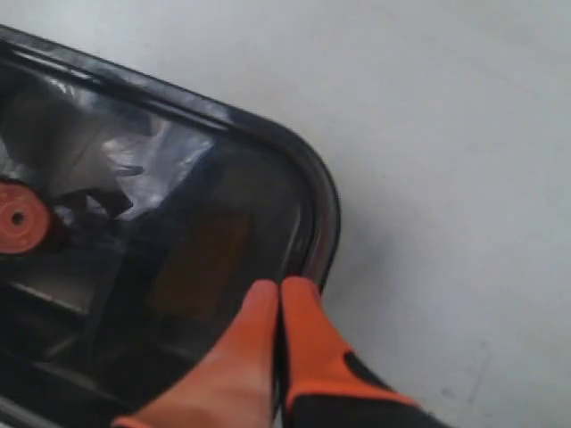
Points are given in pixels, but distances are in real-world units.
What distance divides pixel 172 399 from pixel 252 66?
210 millimetres

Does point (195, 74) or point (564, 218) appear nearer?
point (564, 218)

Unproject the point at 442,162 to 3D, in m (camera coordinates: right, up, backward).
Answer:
(0.084, 0.017, -0.233)

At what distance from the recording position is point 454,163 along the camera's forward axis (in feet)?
0.762

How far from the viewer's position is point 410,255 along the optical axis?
0.233 metres

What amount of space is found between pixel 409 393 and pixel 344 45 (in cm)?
18.9

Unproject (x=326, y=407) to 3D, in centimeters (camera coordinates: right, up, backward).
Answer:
(0.6, -3.1, -6.4)

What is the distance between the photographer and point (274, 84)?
0.808 feet

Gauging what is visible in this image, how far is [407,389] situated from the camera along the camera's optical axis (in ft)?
0.758

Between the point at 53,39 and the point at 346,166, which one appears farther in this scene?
the point at 53,39

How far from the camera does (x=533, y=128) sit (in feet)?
0.747

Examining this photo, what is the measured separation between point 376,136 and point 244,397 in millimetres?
191

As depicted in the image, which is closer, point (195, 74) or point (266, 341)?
point (266, 341)

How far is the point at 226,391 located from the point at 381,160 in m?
0.187

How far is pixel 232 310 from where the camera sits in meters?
0.229

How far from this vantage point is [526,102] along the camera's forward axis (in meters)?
0.229

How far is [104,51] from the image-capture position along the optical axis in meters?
0.262
